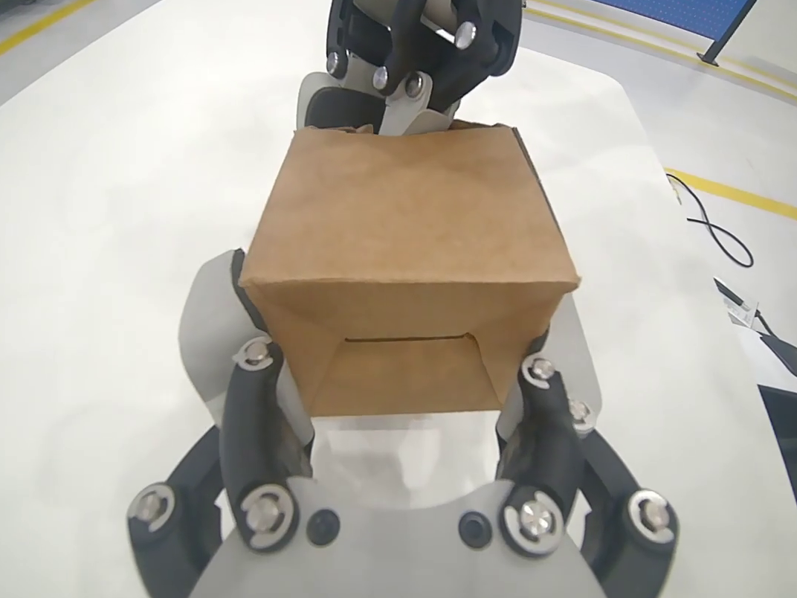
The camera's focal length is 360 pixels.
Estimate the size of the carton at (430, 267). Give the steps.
True size ≈ 8.1 cm
Edge pixels: (242, 275), (573, 262)
Size in pixels = √((573 - 242)² + (275 - 262)²) = 331 px
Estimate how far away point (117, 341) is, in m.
0.17
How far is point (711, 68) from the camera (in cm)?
240.8
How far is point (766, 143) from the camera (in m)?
1.84
